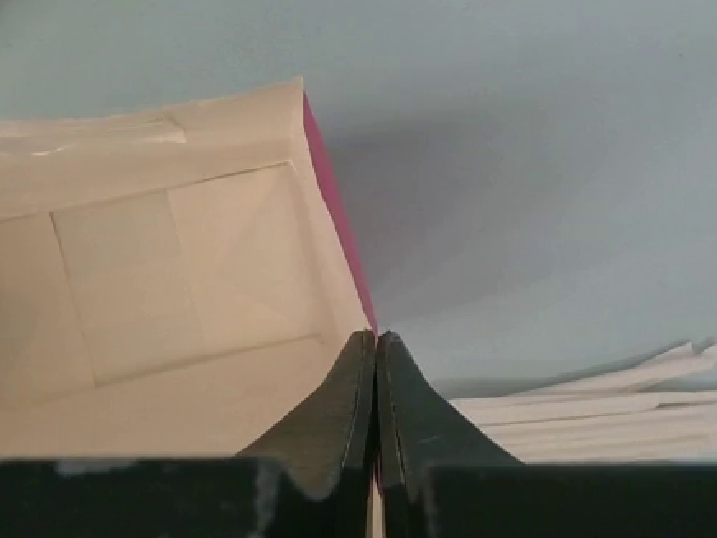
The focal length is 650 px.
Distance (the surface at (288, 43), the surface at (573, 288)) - 23.3 centimeters
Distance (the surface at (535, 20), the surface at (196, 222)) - 24.1 centimeters
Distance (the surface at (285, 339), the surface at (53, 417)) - 13.6 centimeters
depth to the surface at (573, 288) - 41.1 centimeters
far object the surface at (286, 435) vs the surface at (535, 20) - The surface at (535, 20)
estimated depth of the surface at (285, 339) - 39.2 centimeters
